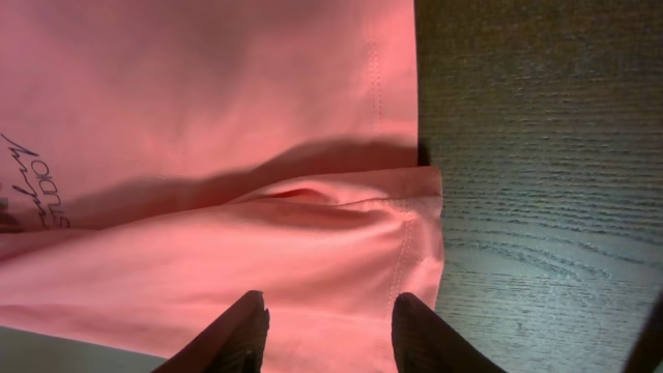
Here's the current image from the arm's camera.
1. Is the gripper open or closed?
The gripper is open, with its two fingers apart.
2. need distance the spot at <502, 95> to the point at <311, 223>
[centimetres]
~9.4 cm.
3. Please give distance of the spot at <634, 294> from the spot at <34, 107>. [centimetres]
~31.7 cm.
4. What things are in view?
A pinkish-red cloth with stitched edges and some dark lettering, a dark wood-grained surface, and two black gripper fingertips.
5. Measure how far the spot at <489, 213> and the spot at <294, 213> are from each other. [centimetres]
~8.8 cm.
6. Find which of the point at <311, 223> and the spot at <34, 107> lies farther from the camera.
The spot at <34, 107>.
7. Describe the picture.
A pinkish-red cloth lies partly folded on a dark wood-grained surface, with two black gripper fingertips at the bottom edge.
